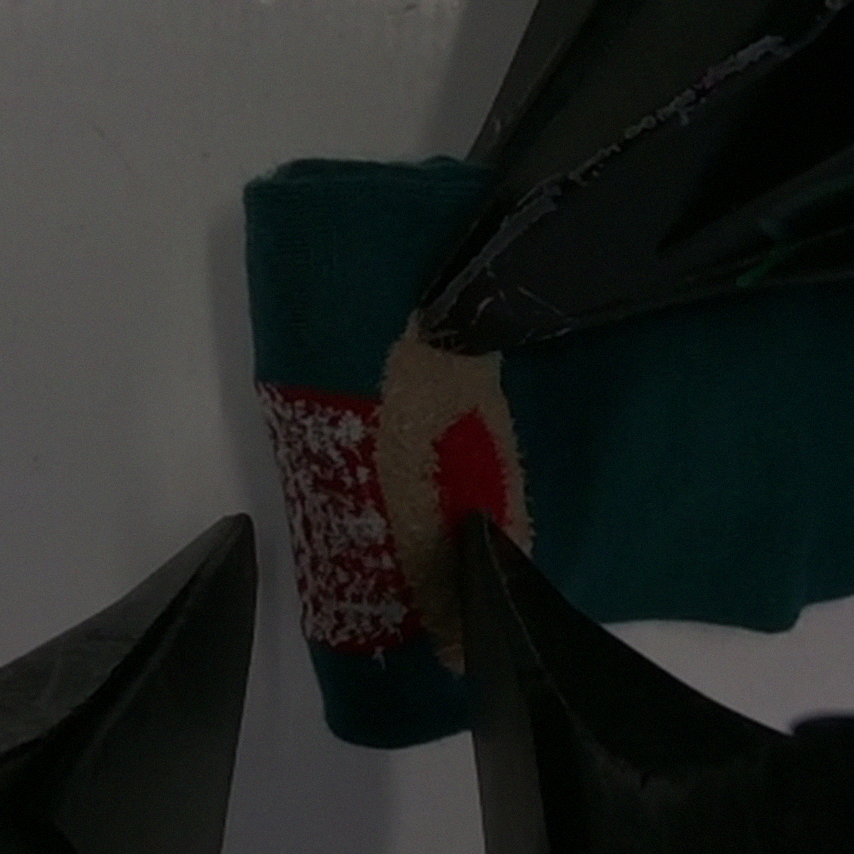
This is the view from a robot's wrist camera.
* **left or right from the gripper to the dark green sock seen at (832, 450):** right
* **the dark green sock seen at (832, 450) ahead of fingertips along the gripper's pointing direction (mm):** 30
